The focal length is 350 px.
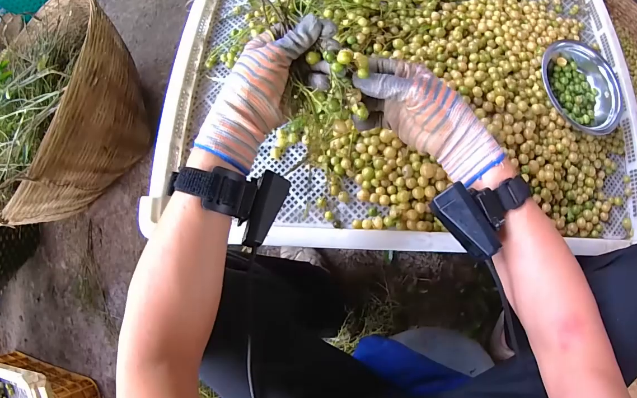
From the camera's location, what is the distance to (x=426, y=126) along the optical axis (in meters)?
0.301

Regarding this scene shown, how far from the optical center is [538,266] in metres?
0.255

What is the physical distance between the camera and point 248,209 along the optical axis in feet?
1.004

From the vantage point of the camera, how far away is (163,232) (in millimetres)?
253

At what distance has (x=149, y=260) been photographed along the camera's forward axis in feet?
0.800

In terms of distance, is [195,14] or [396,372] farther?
[195,14]

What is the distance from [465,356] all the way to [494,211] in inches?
14.94

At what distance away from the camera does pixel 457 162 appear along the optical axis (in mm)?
308

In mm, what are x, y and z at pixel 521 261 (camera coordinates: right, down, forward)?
(181, 52, 268)

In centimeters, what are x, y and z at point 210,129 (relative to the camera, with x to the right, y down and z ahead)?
(-9.1, -5.9, 27.7)

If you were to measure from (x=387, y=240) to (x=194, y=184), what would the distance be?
0.250 m

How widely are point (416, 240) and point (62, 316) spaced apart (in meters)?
1.095

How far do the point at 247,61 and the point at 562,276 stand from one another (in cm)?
33.6

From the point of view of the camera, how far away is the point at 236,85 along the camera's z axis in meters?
0.277

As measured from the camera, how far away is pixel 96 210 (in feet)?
2.894

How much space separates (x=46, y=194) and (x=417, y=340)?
30.76 inches

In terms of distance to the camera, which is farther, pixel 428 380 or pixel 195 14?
pixel 195 14

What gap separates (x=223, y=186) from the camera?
266mm

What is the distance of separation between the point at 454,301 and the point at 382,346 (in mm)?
285

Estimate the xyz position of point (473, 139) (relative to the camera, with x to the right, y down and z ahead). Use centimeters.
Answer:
(13.9, -5.7, 29.0)
